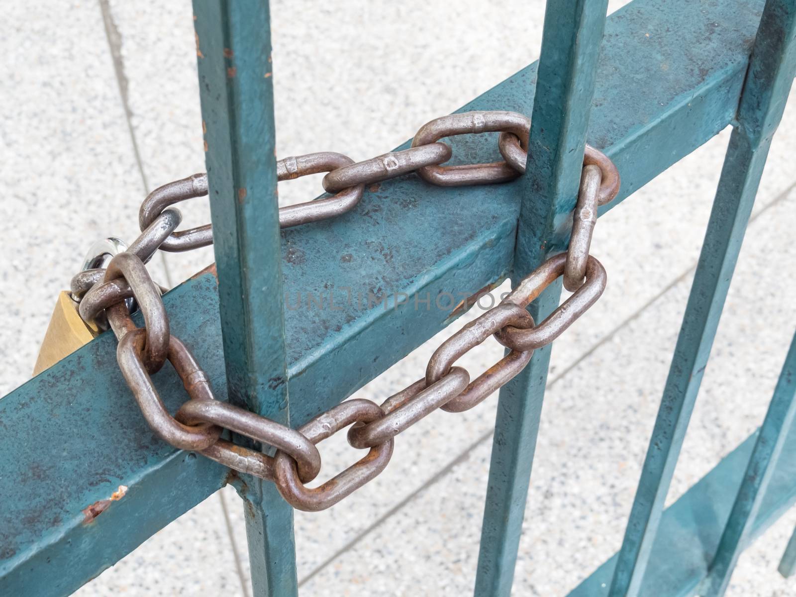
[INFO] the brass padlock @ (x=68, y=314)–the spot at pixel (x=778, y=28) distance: 26.2 cm
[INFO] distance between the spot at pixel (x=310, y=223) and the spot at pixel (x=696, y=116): 14.7 cm
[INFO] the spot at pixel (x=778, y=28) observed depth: 51.2 cm
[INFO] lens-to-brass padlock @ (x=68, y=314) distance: 51.9 cm
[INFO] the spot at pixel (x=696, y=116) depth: 53.0 cm
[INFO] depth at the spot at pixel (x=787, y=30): 50.9 cm
